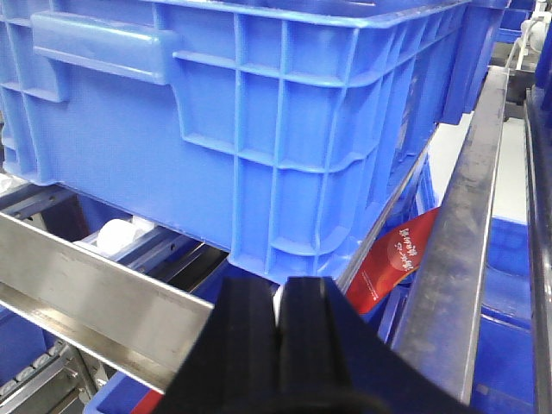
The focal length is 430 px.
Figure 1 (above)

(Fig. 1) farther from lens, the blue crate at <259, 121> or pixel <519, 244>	pixel <519, 244>
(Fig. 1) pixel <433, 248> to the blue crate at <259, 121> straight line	153 mm
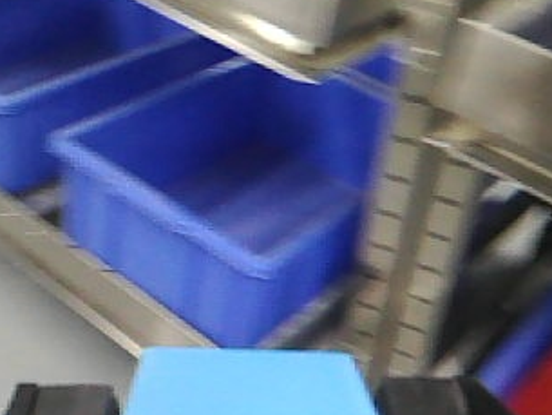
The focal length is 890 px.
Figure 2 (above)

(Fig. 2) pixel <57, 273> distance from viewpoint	1230 mm
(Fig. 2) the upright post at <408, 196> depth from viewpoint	925 mm
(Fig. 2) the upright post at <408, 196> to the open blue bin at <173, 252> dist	293 mm
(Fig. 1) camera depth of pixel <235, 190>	254 mm
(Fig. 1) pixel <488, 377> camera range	839 mm
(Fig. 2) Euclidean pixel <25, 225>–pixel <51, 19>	501 mm
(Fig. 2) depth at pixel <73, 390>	112 mm
